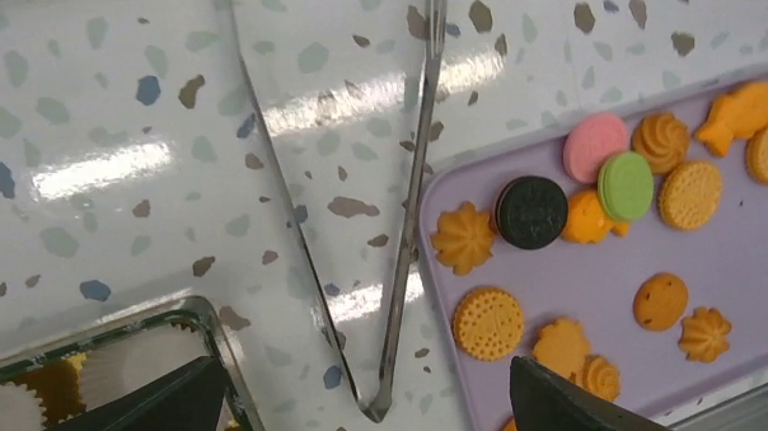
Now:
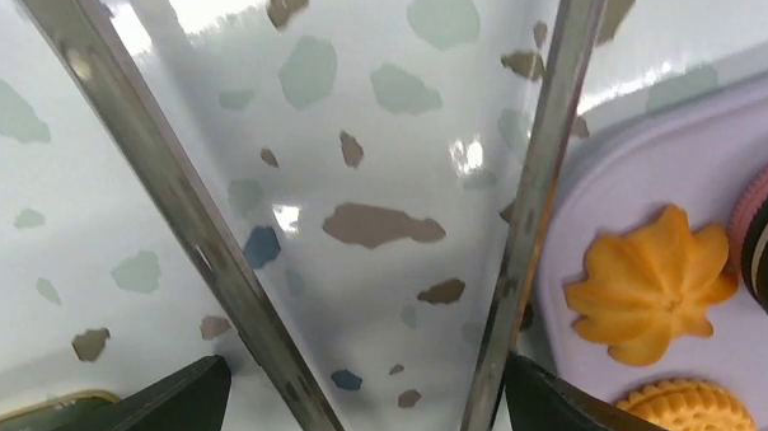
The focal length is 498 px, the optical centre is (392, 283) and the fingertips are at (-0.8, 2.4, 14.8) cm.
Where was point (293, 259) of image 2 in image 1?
[313, 221]
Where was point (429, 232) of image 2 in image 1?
[372, 211]
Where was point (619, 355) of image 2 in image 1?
[457, 270]
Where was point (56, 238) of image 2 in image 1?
[204, 207]
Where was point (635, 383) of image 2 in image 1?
[467, 291]
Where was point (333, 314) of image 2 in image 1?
[329, 251]
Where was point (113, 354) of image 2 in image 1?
[213, 272]
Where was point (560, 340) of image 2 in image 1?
[431, 262]
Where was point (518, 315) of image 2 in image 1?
[411, 254]
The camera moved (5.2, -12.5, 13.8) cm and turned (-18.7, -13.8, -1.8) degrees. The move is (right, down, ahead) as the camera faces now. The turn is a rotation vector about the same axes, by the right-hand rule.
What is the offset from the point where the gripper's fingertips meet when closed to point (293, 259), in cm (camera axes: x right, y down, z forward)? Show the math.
In image 1: (313, 221)
Lens distortion: small
Without the rotation = (313, 221) rotated by (18.7, 13.8, 1.8) degrees = (438, 42)
Disparity in y = 42 - 259 = -217 px
Pixels from centre = 42 - 283 = -241 px
Depth = (focal length * move down - pixels from centre * move ahead) / disparity = (498 * (-12.5) - (-241) * 13.8) / (-217) = (-6225 - (-3325.8)) / (-217) = -2899.2 / (-217) = 13.4 cm
Right of the camera = (x - centre x) * depth / focal length = (293 - 392) * 13.4 / 498 = -2.7 cm
Down from the camera = (y - centre y) * depth / focal length = (259 - 283) * 13.4 / 498 = -0.6 cm
From the fingertips = (right, down, depth) - fingertips = (-2.7, -0.6, 13.4) - (-0.8, 2.4, 14.8) = (-1.9, -3.0, -1.4) cm
Between the fingers? no
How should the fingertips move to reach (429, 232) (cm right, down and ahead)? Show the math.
In image 1: (372, 211)
Lens distortion: small
Without the rotation = (372, 211) rotated by (18.7, 13.8, 1.8) degrees = (504, 27)
Disparity in y = 27 - 232 = -205 px
Pixels from centre = 27 - 283 = -256 px
Depth = (focal length * move down - pixels from centre * move ahead) / disparity = (498 * (-12.5) - (-256) * 13.8) / (-205) = (-6225 - (-3532.8)) / (-205) = -2692.2 / (-205) = 13.1 cm
Right of the camera = (x - centre x) * depth / focal length = (429 - 392) * 13.1 / 498 = 1.0 cm
Down from the camera = (y - centre y) * depth / focal length = (232 - 283) * 13.1 / 498 = -1.3 cm
From the fingertips = (right, down, depth) - fingertips = (1.0, -1.3, 13.1) - (-0.8, 2.4, 14.8) = (1.8, -3.7, -1.7) cm
Between the fingers? no
